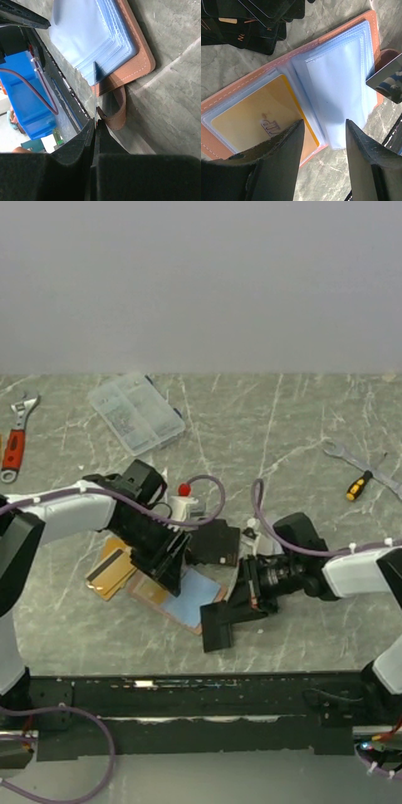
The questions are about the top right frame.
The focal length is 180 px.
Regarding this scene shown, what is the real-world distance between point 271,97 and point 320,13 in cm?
6.9

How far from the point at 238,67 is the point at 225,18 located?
0.03 metres

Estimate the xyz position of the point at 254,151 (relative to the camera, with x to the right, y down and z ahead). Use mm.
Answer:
(-20, 23, 85)

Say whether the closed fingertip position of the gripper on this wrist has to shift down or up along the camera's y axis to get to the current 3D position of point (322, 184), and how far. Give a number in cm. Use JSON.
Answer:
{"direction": "down", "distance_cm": 8.4}

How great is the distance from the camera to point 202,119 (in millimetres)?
121

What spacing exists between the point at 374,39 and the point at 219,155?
15.5 cm

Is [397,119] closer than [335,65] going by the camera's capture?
No

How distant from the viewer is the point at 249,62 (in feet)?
0.39

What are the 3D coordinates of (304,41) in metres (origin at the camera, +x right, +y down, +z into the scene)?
(0.003, -0.042, 0.130)

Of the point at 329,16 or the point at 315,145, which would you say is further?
the point at 315,145

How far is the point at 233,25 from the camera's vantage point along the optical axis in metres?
0.10

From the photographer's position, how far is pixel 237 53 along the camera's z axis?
114mm

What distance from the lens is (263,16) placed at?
0.10 meters

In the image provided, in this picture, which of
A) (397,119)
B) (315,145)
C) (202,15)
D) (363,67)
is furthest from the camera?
(397,119)

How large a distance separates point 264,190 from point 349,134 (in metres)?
0.06

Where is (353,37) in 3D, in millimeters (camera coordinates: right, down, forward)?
(41, -50, 138)

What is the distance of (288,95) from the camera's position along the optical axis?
141mm

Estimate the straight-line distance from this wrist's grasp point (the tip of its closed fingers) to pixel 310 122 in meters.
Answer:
0.02

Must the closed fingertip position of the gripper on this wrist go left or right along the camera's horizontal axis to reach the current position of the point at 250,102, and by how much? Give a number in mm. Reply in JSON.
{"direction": "left", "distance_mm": 52}

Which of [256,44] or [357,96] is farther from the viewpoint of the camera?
[357,96]

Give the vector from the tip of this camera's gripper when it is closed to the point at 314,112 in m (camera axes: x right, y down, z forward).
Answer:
(-0.007, -0.008, 0.010)

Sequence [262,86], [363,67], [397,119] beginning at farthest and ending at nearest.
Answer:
[397,119]
[363,67]
[262,86]

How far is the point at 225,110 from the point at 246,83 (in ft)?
0.07

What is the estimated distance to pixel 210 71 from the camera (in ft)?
0.37

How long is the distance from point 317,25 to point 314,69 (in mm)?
31

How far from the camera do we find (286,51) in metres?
0.13

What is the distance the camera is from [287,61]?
0.13 metres
